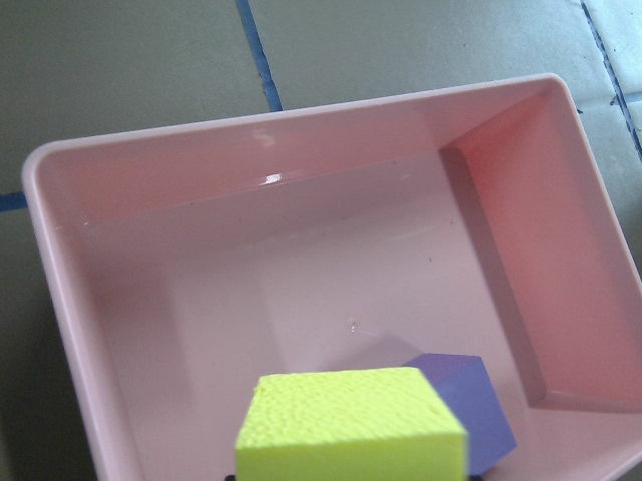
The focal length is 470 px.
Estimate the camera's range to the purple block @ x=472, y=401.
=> About 0.284 meters
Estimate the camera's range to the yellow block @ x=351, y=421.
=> About 0.096 meters
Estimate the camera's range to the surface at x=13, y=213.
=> About 0.266 meters
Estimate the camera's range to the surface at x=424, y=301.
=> About 0.356 meters
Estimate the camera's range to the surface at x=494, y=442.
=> About 0.284 meters
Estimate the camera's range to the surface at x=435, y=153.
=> About 0.390 meters
